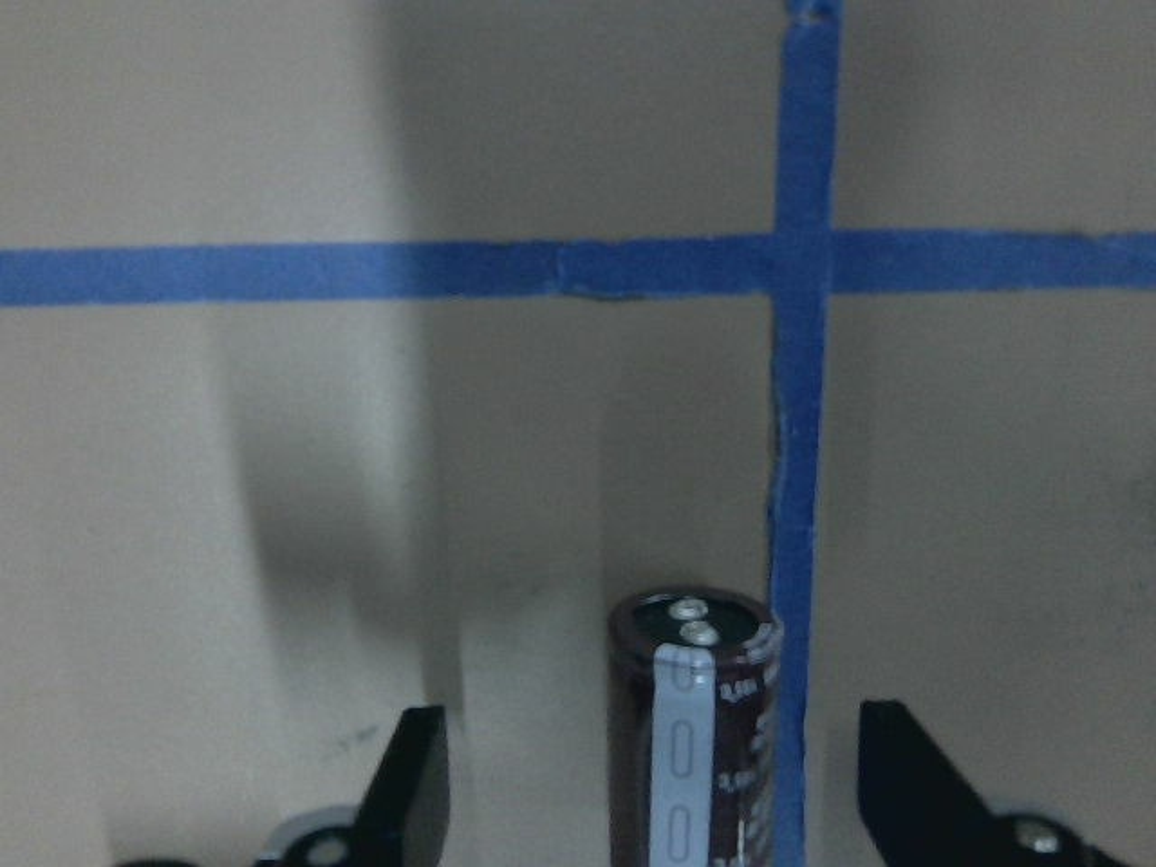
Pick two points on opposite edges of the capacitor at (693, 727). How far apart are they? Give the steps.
Actual size ≈ 2.9 cm
Endpoints: (609, 727), (773, 727)
Apparent size = 773 - 609 = 164 px
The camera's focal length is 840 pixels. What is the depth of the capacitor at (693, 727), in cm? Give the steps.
Depth = focal length × actual size / apparent size = 840 × 2.9 / 164 = 14.9 cm
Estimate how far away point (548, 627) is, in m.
0.165
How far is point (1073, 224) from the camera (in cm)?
14.9
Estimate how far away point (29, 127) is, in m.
0.142
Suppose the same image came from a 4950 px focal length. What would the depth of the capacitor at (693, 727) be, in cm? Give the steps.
Depth = focal length × actual size / apparent size = 4950 × 2.9 / 164 = 87.5 cm
